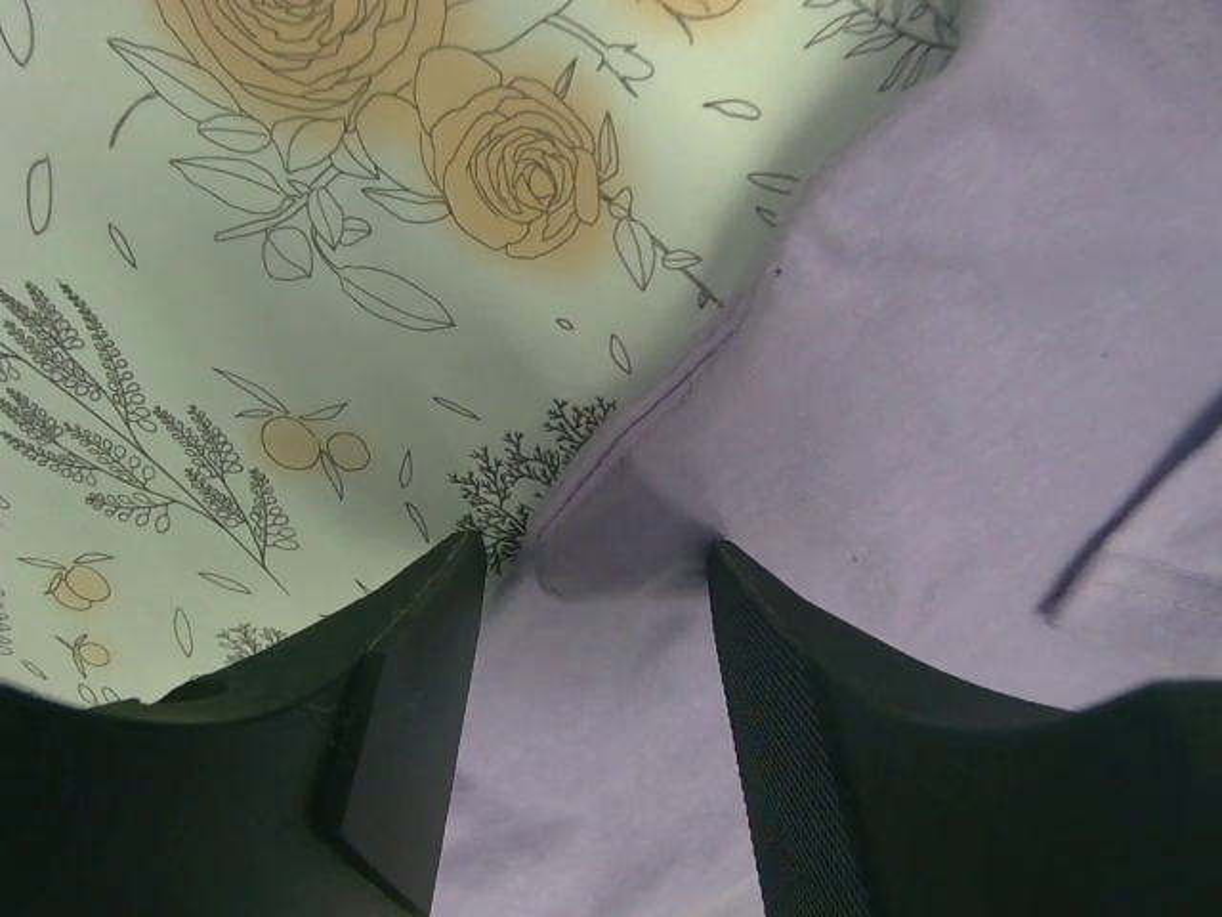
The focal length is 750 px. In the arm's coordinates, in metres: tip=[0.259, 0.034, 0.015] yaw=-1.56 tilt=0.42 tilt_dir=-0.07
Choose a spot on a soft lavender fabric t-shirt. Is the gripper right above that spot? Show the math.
Soft lavender fabric t-shirt: at (965, 373)
Spot straight below the gripper: (589, 556)
Offset right in the image ≈ 0.067 m
Offset up in the image ≈ 0.037 m
Image right, in the arm's axes = (cos(yaw), sin(yaw)) = (cos(-1.56), sin(-1.56)) = (0.011, -1.000)
Image up, in the arm's axes = (-sin(yaw), cos(yaw)) = (1.000, 0.011)
Move = offset right × image right + offset up × image up = 0.067 × (0.011, -1.000) + 0.037 × (1.000, 0.011) = (0.038, -0.067) m
New position = tip + move = (0.259, 0.034) + (0.038, -0.067) = (0.297, -0.033) m
Distance to move = √(0.038² + (-0.067)²) = 0.077 m
Lined up (within 0.02 m)? 0.077 ≥ 0.02, so no
